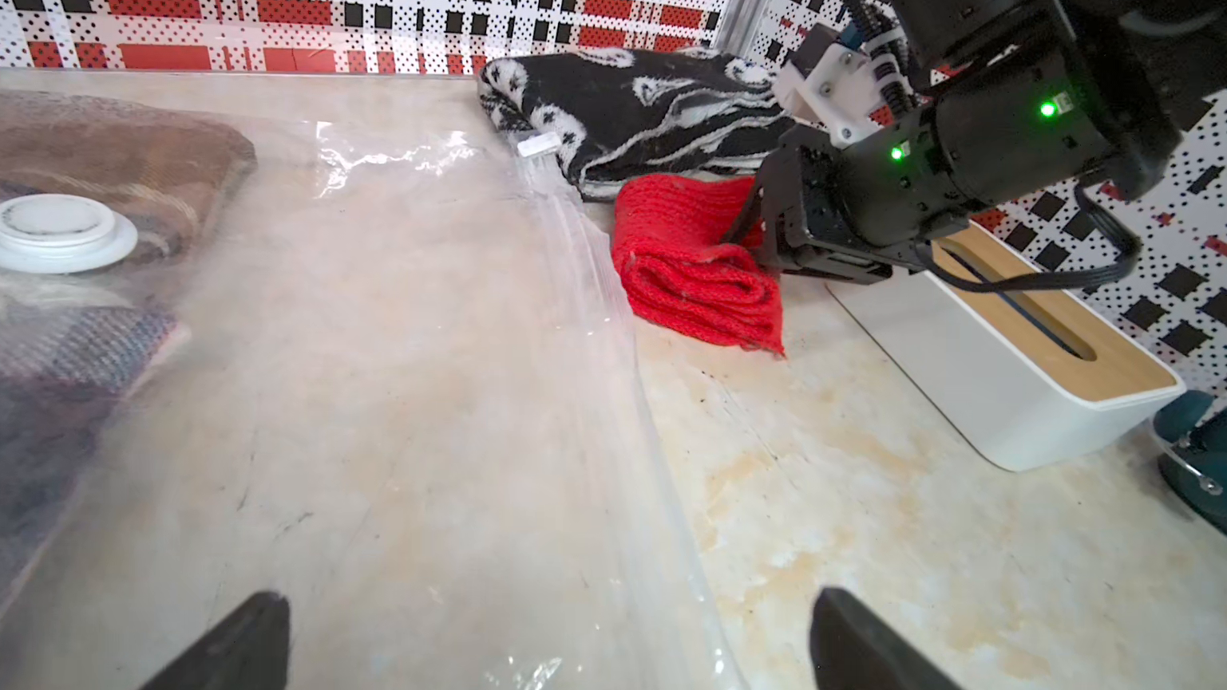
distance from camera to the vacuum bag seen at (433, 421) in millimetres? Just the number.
266
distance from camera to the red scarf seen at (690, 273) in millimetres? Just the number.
339
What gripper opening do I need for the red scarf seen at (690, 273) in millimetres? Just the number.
92
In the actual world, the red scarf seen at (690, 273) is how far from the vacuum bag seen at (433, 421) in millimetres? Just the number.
180
